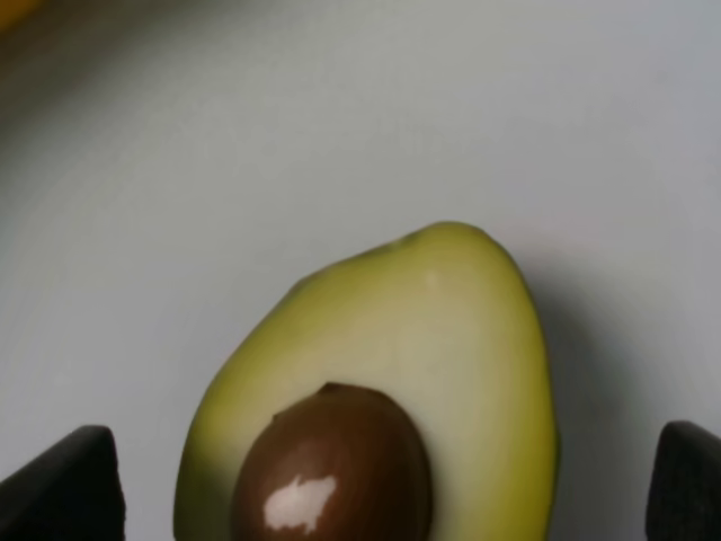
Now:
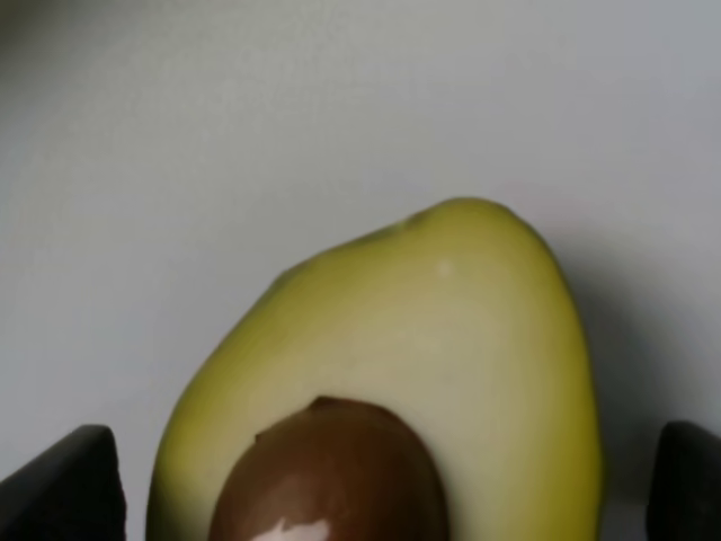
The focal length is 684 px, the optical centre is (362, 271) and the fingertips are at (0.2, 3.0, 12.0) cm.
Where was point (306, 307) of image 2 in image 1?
[318, 309]
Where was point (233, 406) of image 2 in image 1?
[255, 391]
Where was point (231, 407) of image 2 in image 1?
[253, 392]
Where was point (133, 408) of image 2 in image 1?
[156, 399]
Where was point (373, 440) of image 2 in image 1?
[372, 416]
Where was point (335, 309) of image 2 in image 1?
[341, 311]
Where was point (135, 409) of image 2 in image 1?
[158, 400]
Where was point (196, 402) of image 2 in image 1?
[223, 388]
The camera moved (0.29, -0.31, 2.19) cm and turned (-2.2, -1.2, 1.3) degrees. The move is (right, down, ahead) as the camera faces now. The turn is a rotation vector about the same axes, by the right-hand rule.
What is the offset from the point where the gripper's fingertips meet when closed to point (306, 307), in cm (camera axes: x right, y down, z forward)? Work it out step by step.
In image 1: (318, 309)
Lens distortion: small
Without the rotation = (318, 309) rotated by (2.2, 1.2, -1.3) degrees = (333, 283)
Shift in x = 333 - 306 = 27 px
Pixels from centre = 333 - 362 = -29 px
Depth = (focal length × move right - pixels from centre × move ahead) / shift = (684 × 0.29 - (-29) × 2.19) / 27 = (198.36 - (-63.51)) / 27 = 261.87 / 27 = 9.7 cm
Right of the camera = (x - centre x) × depth / focal length = (306 - 362) × 9.7 / 684 = -0.8 cm
Down from the camera = (y - centre y) × depth / focal length = (307 - 271) × 9.7 / 684 = 0.5 cm
Offset = (right, down, depth) - fingertips = (-0.8, 0.5, 9.7) - (0.2, 3.0, 12.0) = (-1.0, -2.5, -2.3) cm
Between the fingers? no
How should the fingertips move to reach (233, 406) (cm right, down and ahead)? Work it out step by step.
In image 1: (255, 391)
Lens distortion: small
Without the rotation = (255, 391) rotated by (2.2, 1.2, -1.3) degrees = (273, 366)
Shift in x = 273 - 233 = 40 px
Pixels from centre = 273 - 362 = -89 px
Depth = (focal length × move right - pixels from centre × move ahead) / shift = (684 × 0.29 - (-89) × 2.19) / 40 = (198.36 - (-194.91)) / 40 = 393.27 / 40 = 9.8 cm
Right of the camera = (x - centre x) × depth / focal length = (233 - 362) × 9.8 / 684 = -1.8 cm
Down from the camera = (y - centre y) × depth / focal length = (406 - 271) × 9.8 / 684 = 1.9 cm
Offset = (right, down, depth) - fingertips = (-1.8, 1.9, 9.8) - (0.2, 3.0, 12.0) = (-2.0, -1.1, -2.2) cm
Between the fingers? maybe
